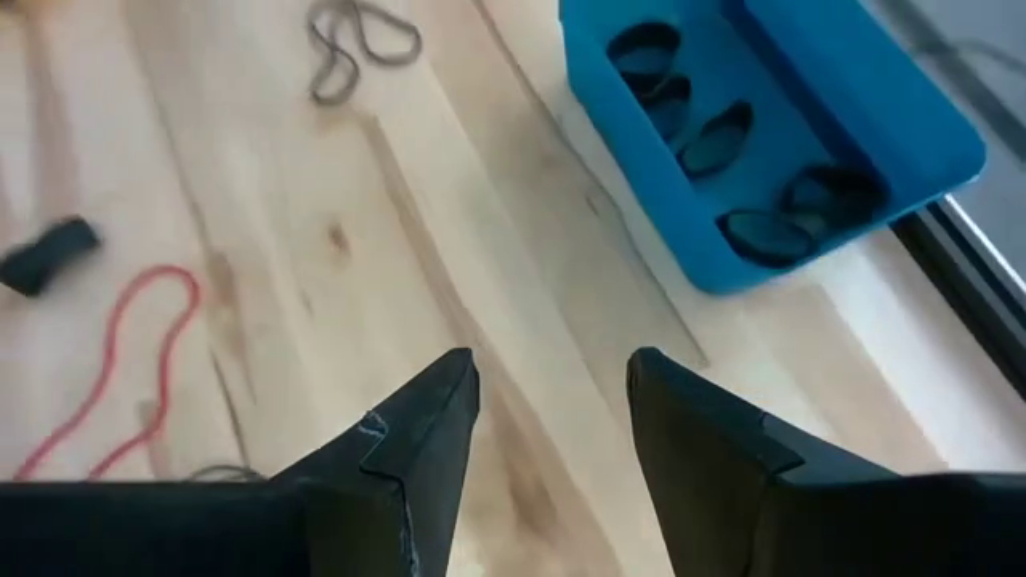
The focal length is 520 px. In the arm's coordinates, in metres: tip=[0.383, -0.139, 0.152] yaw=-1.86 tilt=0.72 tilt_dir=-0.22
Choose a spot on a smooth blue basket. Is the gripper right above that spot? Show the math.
Smooth blue basket: pixel (803, 56)
Spot straight below the gripper: (552, 432)
Error right in the picture ~ 0.146 m
Error up in the picture ~ 0.198 m
Picture right, in the arm's axes = (cos(yaw), sin(yaw)) = (cos(-1.86), sin(-1.86)) = (-0.285, -0.958)
Picture up, in the arm's axes = (-sin(yaw), cos(yaw)) = (0.958, -0.285)
Move = error right * picture right + error up * picture up = 0.146 * (-0.285, -0.958) + 0.198 * (0.958, -0.285) = (0.148, -0.196) m
Target = tip + move = (0.383, -0.139) + (0.148, -0.196) = (0.531, -0.335) m
Distance to move = sqrt(0.148**2 + (-0.196)**2) = 0.246 m
Lined up (within 0.02 m)? 0.246 >= 0.02, so no
